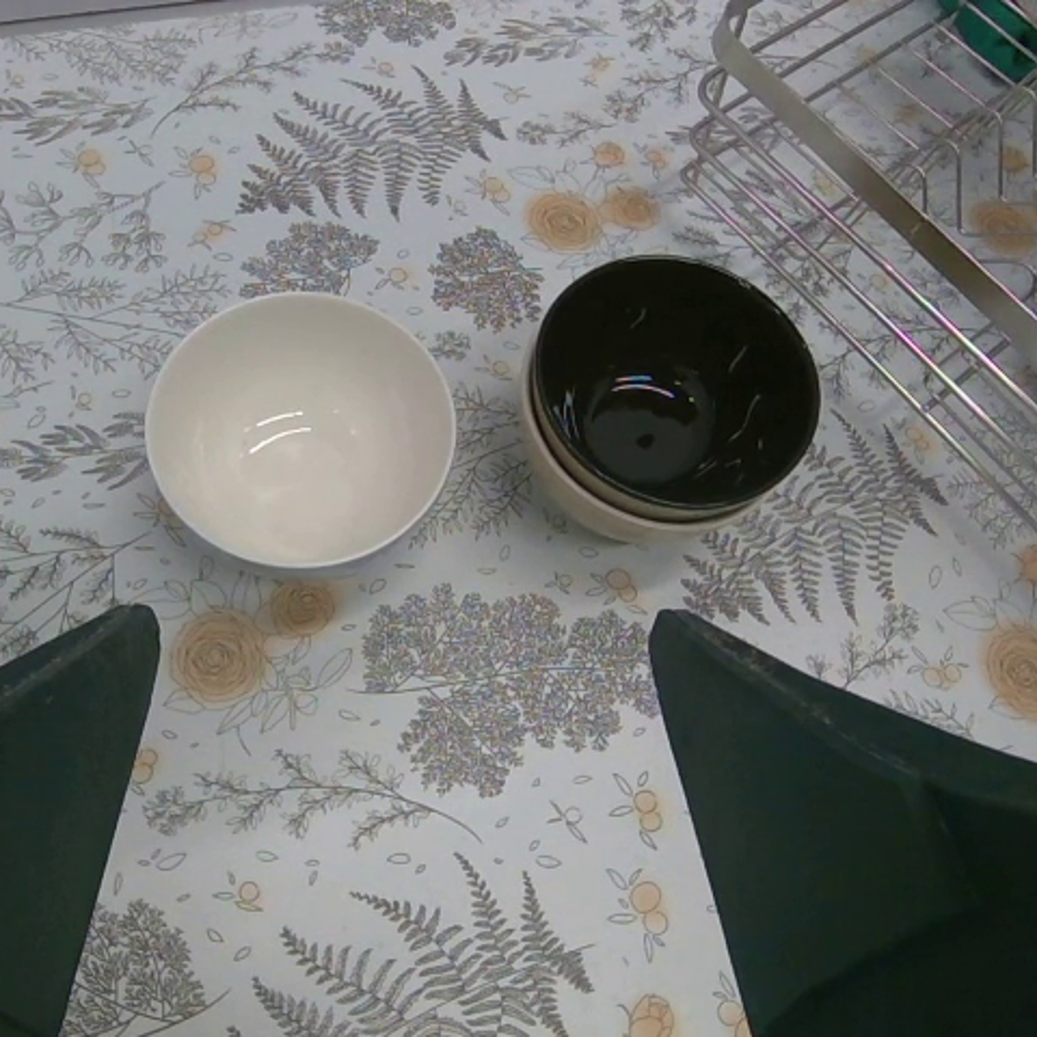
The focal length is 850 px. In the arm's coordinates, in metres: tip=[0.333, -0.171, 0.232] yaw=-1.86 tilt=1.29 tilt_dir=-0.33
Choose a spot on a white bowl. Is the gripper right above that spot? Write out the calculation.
White bowl: pixel (301, 422)
Where the gripper would land: (342, 778)
Offset right in the picture ≈ -0.025 m
Offset up in the picture ≈ 0.146 m
Picture right, in the arm's axes = (cos(yaw), sin(yaw)) = (cos(-1.86), sin(-1.86)) = (-0.285, -0.958)
Picture up, in the arm's axes = (-sin(yaw), cos(yaw)) = (0.958, -0.285)
Move = offset right * picture right + offset up * picture up = -0.025 * (-0.285, -0.958) + 0.146 * (0.958, -0.285) = (0.147, -0.018) m
Goal = tip + move = (0.333, -0.171) + (0.147, -0.018) = (0.480, -0.189) m
Distance to move = sqrt(0.147^2 + (-0.018)^2) = 0.148 m
Lined up (within 0.02 m)? 0.148 >= 0.02, so no
